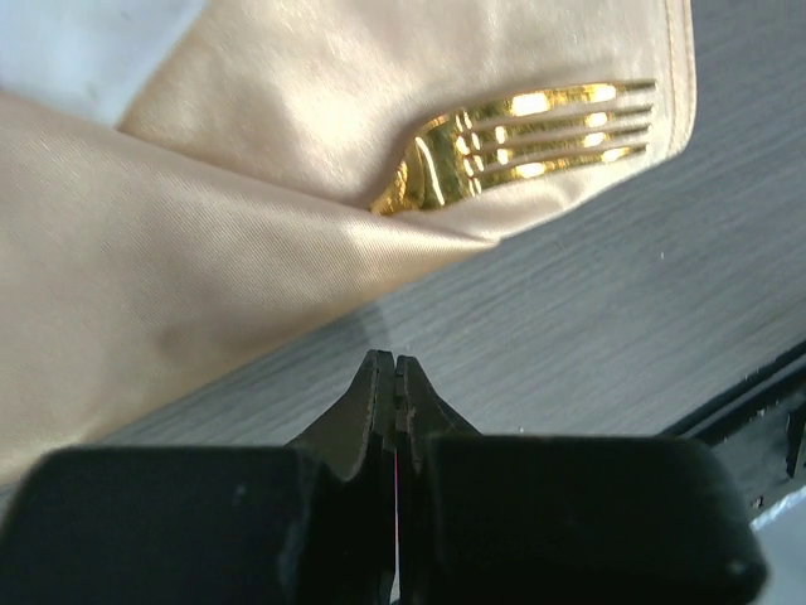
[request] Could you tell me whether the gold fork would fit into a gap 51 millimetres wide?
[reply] Yes.
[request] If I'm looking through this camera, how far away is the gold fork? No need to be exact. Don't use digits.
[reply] One hundred thirty-eight millimetres.
